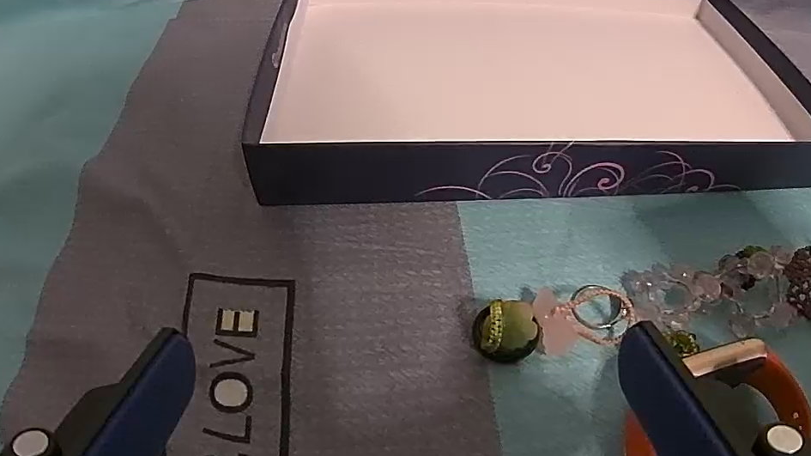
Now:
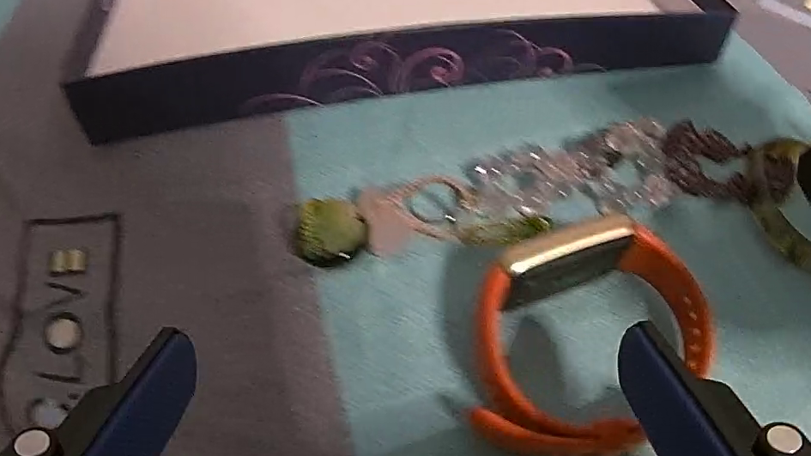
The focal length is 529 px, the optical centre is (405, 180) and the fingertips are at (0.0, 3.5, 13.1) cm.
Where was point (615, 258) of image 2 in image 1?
[746, 375]
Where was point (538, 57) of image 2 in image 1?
[688, 175]
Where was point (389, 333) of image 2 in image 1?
[552, 427]
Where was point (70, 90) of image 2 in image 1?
[247, 151]
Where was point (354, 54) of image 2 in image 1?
[535, 160]
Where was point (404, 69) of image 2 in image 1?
[575, 178]
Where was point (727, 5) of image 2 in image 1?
out of view
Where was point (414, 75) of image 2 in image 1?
[583, 184]
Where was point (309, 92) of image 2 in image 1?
[484, 187]
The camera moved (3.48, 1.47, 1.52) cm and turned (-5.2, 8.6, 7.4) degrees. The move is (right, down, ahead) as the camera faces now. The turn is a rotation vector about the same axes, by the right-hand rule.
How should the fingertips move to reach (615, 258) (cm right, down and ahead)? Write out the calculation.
Match in image 1: (746, 375)
Lens distortion: too large to triangulate
Depth ≈ 14.2 cm
Right of the camera ≈ 6.0 cm
Down from the camera ≈ 2.2 cm
Offset = (right, down, depth) − fingertips = (6.0, 2.2, 14.2) − (0.0, 3.5, 13.1) = (6.0, -1.3, 1.1) cm
Between the fingers? no
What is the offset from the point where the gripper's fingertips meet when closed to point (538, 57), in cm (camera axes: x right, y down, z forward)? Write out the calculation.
Match in image 1: (688, 175)
Lens distortion: too large to triangulate
Depth ≈ 20.5 cm
Right of the camera ≈ 5.4 cm
Down from the camera ≈ -5.0 cm
Offset = (right, down, depth) − fingertips = (5.4, -5.0, 20.5) − (0.0, 3.5, 13.1) = (5.4, -8.5, 7.4) cm
Between the fingers? no
